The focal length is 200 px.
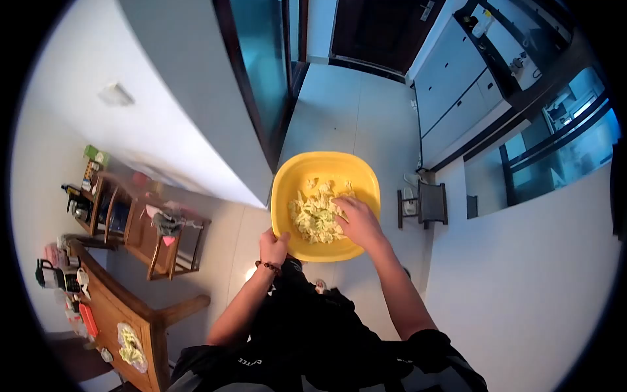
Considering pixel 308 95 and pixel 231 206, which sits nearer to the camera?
pixel 231 206

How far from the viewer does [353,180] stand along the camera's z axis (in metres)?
0.589

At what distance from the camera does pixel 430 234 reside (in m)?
1.450

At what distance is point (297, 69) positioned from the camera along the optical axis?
1.854 m

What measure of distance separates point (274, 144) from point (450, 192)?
1.450m

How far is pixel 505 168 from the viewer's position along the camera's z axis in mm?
1607

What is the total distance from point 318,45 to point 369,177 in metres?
1.954

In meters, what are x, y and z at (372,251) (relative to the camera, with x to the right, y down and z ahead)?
(0.130, 0.122, 0.421)

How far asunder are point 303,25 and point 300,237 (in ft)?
6.650

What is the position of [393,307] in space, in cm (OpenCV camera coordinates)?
(17.8, 25.3, 38.1)

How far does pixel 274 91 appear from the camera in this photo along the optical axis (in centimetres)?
136.1

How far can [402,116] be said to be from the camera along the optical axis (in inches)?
69.82

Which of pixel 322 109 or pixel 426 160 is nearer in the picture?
pixel 426 160

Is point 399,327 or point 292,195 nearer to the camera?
point 399,327

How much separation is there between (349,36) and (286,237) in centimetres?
232.3

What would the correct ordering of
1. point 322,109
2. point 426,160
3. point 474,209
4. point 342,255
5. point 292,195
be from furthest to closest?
point 322,109, point 426,160, point 474,209, point 292,195, point 342,255

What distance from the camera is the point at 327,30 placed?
150.9cm

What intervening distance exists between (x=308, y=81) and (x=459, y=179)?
171.2 cm

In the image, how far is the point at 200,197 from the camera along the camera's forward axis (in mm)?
1702

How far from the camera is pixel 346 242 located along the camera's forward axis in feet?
1.818

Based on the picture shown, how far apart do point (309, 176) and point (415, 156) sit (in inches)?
57.17

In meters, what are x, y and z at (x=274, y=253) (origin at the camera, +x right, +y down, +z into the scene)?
(-0.087, 0.128, 0.429)

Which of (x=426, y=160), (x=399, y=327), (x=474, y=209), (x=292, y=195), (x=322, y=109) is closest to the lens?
(x=399, y=327)
